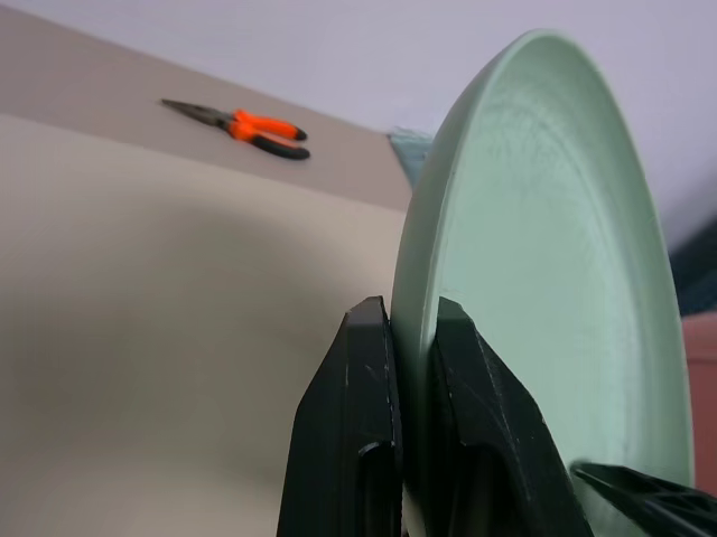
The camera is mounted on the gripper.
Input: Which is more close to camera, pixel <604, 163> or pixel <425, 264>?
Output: pixel <425, 264>
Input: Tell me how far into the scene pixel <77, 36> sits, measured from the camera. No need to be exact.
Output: 0.48 m
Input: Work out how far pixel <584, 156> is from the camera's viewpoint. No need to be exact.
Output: 0.19 m
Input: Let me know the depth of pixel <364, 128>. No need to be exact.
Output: 0.65 m
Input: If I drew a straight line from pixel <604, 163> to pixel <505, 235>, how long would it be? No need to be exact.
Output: 0.08 m
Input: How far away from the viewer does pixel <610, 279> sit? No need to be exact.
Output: 0.21 m
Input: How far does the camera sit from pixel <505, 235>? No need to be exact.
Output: 0.15 m
